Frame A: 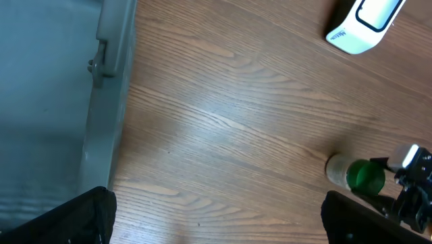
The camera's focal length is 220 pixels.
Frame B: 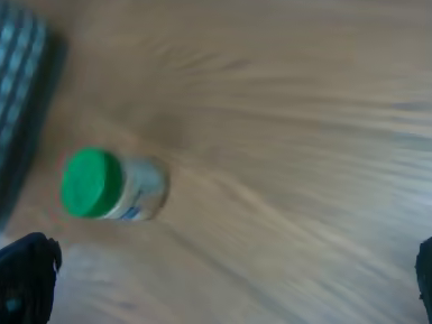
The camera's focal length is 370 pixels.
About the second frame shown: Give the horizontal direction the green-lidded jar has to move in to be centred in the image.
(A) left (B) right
(B)
